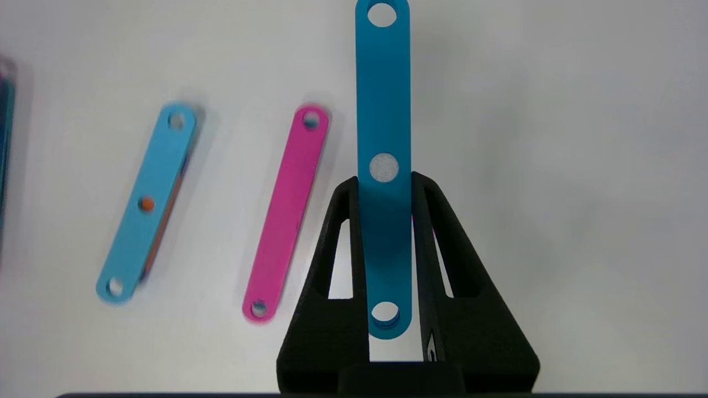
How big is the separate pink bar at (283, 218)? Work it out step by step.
Actual size ≈ 12.8 cm
Opposite edges: (255, 321), (316, 105)
Apparent size = √((316 − 255)² + (321 − 105)²) = 224 px
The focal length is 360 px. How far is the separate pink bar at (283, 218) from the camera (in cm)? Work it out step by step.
Distance from the camera = focal length × actual size / apparent size = 360 × 12.8 / 224 = 20.6 cm
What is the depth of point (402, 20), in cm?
12.0
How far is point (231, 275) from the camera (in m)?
0.22
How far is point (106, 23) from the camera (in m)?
0.21
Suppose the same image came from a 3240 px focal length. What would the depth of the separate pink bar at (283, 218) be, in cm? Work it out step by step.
Distance from the camera = focal length × actual size / apparent size = 3240 × 12.8 / 224 = 185.1 cm
